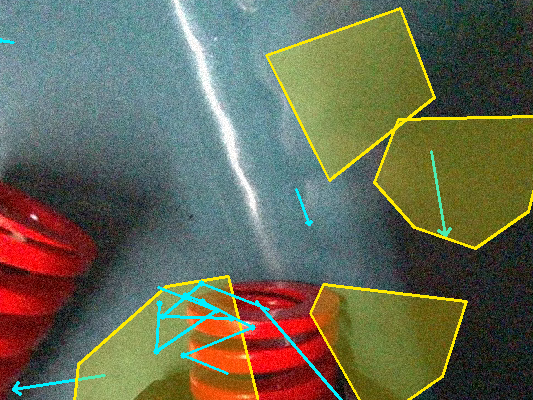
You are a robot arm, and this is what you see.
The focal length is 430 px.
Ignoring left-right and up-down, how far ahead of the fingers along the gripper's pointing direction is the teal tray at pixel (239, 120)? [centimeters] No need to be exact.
2 cm.
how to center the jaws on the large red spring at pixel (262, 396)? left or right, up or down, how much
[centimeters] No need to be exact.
0 cm right, then 2 cm up.
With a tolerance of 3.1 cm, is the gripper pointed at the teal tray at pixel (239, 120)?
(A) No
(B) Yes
A
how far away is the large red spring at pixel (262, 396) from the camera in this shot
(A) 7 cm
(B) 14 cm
A
